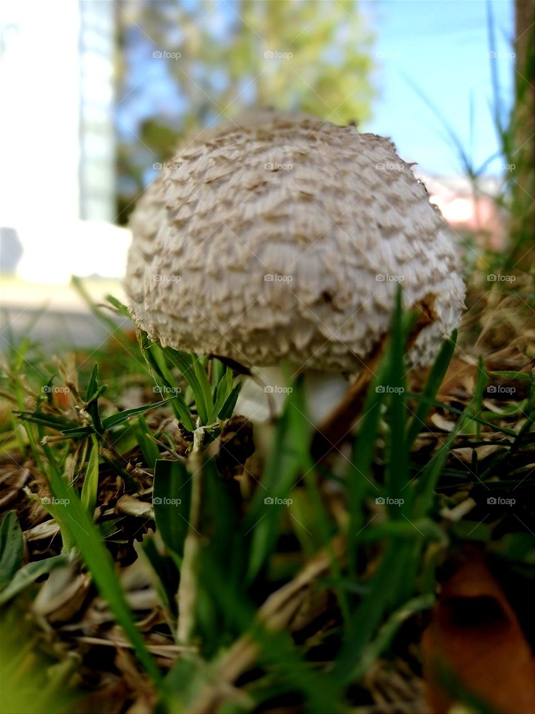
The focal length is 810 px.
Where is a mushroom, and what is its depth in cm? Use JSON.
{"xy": [288, 254], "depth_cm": 18.6}
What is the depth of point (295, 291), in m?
0.185
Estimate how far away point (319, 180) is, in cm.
19.4
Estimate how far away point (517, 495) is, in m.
0.202
